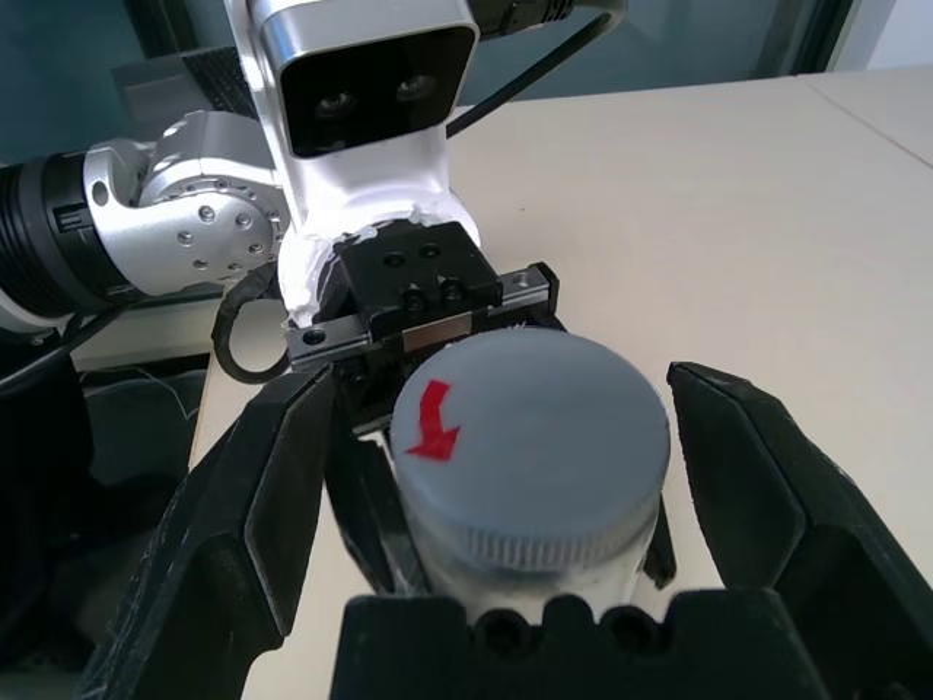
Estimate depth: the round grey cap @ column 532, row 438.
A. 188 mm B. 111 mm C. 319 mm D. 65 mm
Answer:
B. 111 mm
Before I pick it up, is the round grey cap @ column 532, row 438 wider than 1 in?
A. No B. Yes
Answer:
B. Yes
